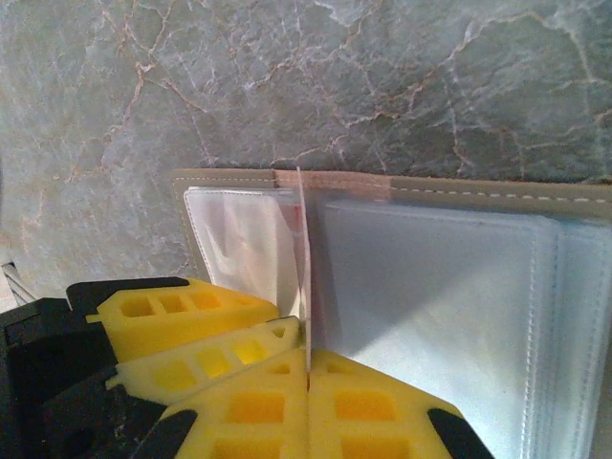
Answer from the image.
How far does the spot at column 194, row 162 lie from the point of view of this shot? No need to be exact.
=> about 16 centimeters
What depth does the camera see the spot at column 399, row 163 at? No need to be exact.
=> about 10 centimeters
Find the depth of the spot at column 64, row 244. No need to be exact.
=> about 32 centimeters
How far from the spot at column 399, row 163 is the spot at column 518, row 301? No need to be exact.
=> about 5 centimeters
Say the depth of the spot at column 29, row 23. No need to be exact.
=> about 21 centimeters
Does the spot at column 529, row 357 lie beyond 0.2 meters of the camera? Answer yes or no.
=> no
